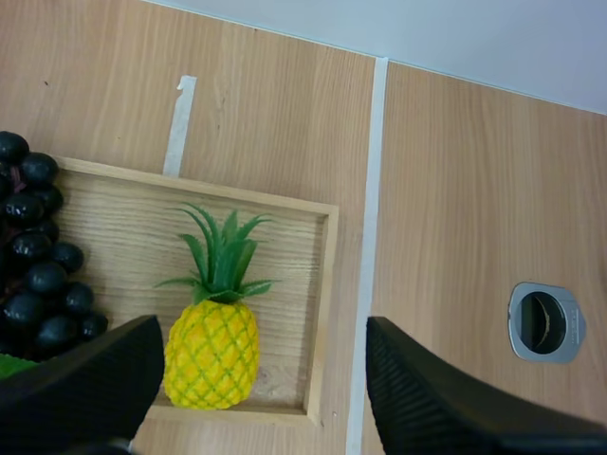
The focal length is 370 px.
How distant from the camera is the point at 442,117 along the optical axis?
1.123 feet

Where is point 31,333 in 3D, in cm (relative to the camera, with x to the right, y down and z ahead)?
(-15.2, 5.7, 20.2)

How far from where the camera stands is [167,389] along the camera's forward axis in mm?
209

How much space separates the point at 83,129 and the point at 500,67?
358mm

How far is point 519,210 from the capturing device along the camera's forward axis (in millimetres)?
344

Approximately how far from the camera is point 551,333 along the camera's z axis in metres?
0.33

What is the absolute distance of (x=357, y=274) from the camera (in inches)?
11.85

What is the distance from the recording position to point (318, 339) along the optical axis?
26.3cm

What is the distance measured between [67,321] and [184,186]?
0.363 ft

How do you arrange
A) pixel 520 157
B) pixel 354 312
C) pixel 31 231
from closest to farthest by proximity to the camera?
1. pixel 31 231
2. pixel 354 312
3. pixel 520 157

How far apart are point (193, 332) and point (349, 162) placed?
0.19 m

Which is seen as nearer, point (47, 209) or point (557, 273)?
point (47, 209)

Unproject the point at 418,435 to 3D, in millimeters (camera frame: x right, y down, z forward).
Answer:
(23, 41, 73)

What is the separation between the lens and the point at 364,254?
305 millimetres

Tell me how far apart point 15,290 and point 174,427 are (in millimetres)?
136

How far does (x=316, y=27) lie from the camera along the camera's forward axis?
0.31 metres

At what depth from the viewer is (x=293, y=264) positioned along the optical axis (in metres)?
0.28

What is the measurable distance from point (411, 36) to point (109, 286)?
309 mm

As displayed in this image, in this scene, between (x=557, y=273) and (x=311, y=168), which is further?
(x=557, y=273)

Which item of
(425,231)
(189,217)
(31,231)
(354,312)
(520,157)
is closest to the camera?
(31,231)

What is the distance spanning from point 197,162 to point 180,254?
0.07 m

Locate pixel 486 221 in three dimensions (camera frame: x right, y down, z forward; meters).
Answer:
(0.165, -0.009, 0.335)

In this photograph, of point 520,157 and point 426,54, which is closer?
point 426,54
